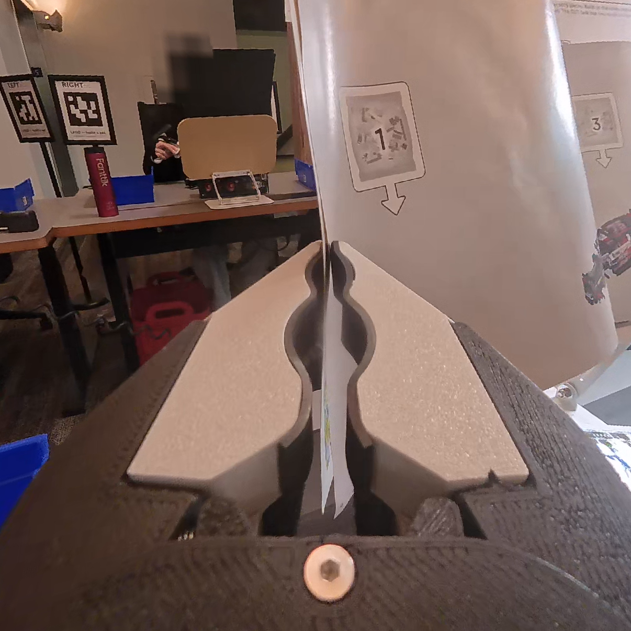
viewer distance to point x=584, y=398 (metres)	0.473
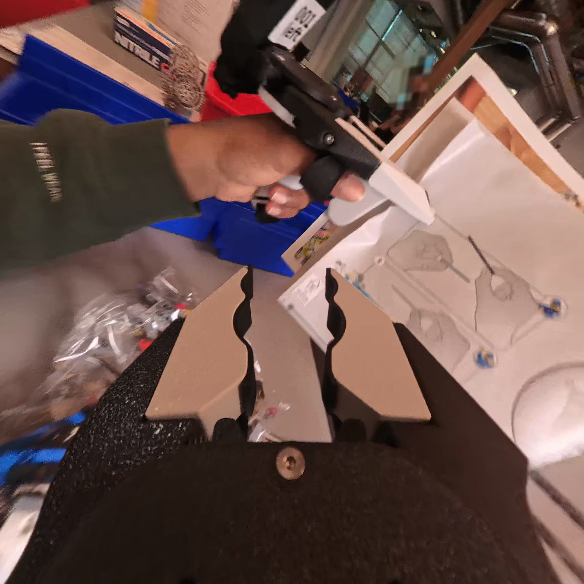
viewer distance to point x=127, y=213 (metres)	0.196
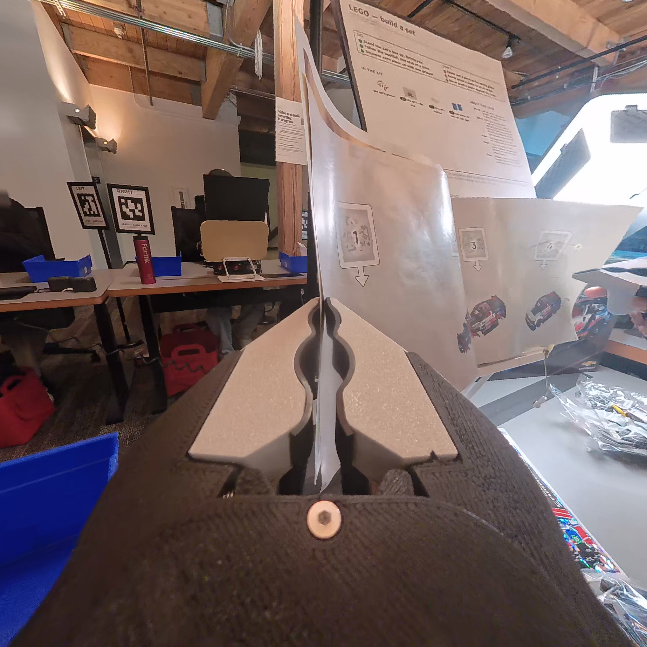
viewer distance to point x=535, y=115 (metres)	4.890
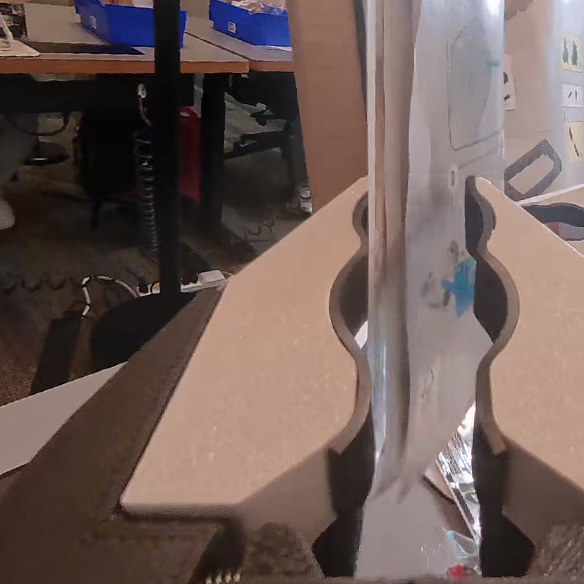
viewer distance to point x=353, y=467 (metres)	0.074
